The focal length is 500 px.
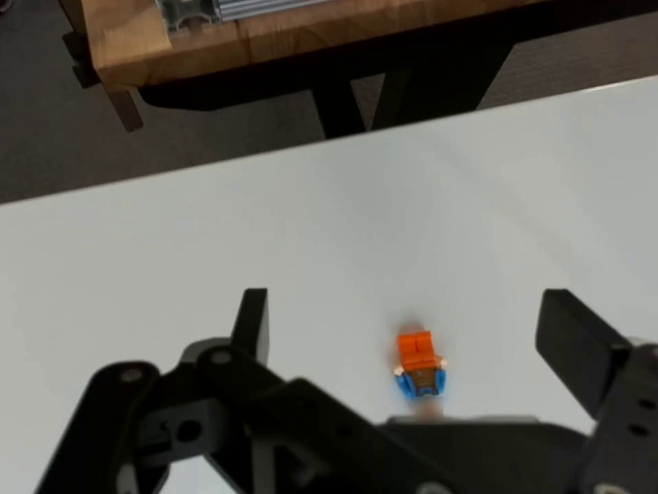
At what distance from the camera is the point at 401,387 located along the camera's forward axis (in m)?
0.231

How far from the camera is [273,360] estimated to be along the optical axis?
0.775 feet

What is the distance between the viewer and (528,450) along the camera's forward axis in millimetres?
90

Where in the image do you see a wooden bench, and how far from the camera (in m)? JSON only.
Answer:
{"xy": [280, 38], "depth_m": 0.370}

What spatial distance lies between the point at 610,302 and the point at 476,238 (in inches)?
2.75

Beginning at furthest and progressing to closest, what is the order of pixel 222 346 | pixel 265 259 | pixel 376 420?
pixel 265 259, pixel 376 420, pixel 222 346

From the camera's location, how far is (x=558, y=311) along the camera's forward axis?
0.493 feet

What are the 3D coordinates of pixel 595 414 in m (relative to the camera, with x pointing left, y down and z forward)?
(-0.069, 0.043, 0.132)

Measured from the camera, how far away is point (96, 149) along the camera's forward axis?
110.3 cm

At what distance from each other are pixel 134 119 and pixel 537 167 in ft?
1.009

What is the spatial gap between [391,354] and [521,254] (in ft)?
0.273

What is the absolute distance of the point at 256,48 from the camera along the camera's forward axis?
0.372m

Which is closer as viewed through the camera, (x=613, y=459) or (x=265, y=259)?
(x=613, y=459)

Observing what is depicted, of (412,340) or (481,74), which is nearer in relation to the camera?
(412,340)

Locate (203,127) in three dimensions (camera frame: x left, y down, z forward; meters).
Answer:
(0.282, -0.266, 1.117)

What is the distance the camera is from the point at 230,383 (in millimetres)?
105

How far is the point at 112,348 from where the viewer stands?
23.6cm

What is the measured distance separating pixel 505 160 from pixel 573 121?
0.151 feet
